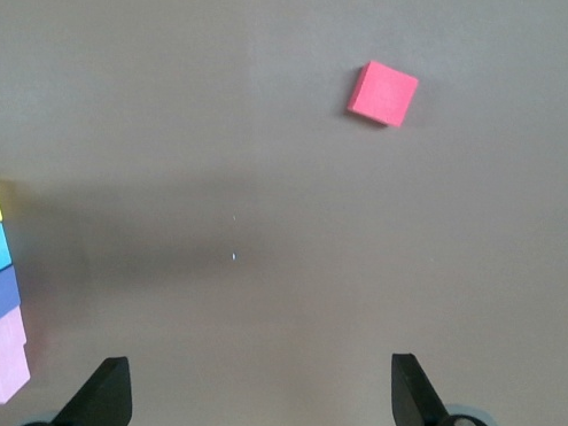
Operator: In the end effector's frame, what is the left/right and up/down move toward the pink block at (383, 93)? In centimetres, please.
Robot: 12.3 centimetres right / 14.4 centimetres up
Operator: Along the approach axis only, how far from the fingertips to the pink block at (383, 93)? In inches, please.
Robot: about 14.7 inches
